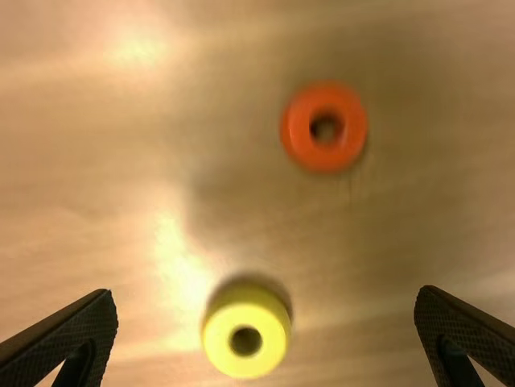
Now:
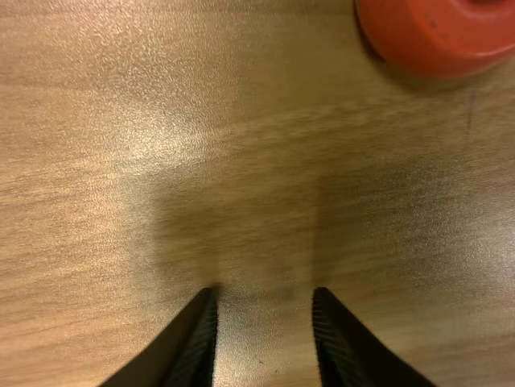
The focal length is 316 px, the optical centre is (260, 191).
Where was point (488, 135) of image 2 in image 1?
[363, 190]
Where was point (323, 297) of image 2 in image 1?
on the gripper
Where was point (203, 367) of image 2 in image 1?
on the gripper
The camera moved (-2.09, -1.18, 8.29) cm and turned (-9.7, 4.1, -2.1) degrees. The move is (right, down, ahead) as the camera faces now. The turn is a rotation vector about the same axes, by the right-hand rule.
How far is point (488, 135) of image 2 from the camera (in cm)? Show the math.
Match in image 1: (363, 190)
Lens distortion: small
Without the rotation = (363, 190) rotated by (9.7, -4.1, 2.1) degrees = (341, 140)
Shift in x = 341 - 488 = -147 px
Pixels from centre = 341 - 260 = 81 px
Depth = (focal length * move right - pixels from centre * move ahead) / shift = (316 * (-2.09) - 81 * 8.29) / (-147) = (-660.44 - 671.49) / (-147) = -1331.93 / (-147) = 9.1 cm
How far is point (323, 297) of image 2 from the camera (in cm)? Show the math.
Match in image 1: it moves with the camera, so can't triangulate
Depth by eye ~ 7.8 cm
